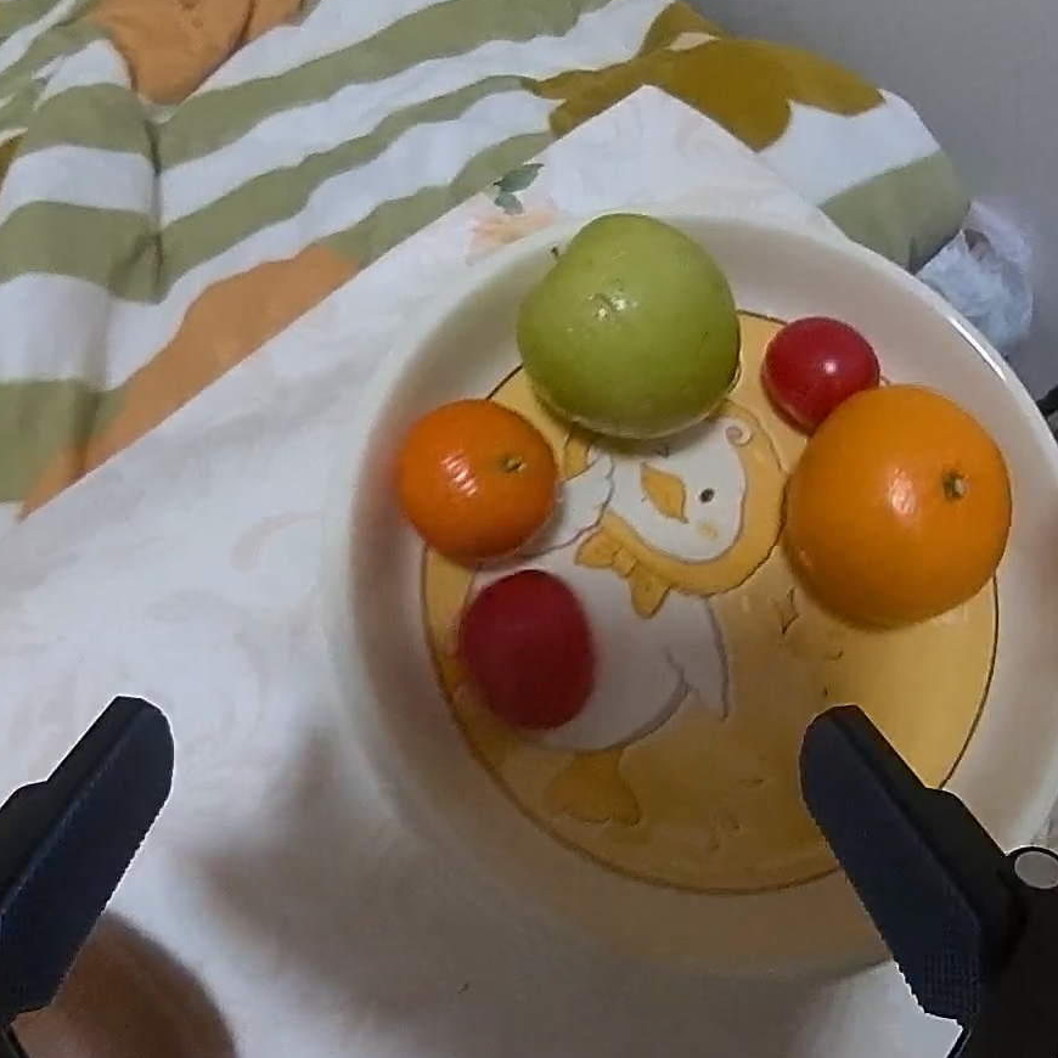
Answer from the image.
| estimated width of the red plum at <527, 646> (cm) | 2.8 |
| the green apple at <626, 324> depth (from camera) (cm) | 16.3 |
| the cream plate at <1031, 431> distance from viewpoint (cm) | 17.4 |
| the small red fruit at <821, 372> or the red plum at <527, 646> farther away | small red fruit |
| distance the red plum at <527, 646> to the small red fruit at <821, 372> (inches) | 4.2 |
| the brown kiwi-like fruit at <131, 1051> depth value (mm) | 112 |
